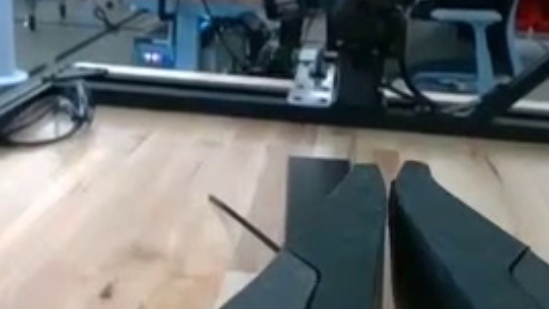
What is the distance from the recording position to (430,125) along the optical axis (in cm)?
75.4

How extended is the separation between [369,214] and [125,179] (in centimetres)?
55.1

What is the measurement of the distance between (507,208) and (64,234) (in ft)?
1.218

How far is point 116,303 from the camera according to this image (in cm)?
44.3

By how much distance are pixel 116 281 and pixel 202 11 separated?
2.039 m

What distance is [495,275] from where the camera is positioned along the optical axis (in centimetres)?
6.7

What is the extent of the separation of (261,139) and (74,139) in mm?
194

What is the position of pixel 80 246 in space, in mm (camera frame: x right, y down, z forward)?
(-141, 66, 505)

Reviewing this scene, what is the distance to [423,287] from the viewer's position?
0.084 metres

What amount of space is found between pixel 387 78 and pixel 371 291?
0.728m

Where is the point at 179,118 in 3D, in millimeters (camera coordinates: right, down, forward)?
(-108, -43, 776)

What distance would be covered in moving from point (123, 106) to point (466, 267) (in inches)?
30.15

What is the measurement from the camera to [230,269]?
1.583ft

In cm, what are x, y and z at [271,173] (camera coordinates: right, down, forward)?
(-0.2, 1.7, 63.9)

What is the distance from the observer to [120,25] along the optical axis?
14.664ft

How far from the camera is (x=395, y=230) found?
0.089 m

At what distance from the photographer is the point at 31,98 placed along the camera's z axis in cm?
75.6

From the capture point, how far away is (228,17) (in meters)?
2.472
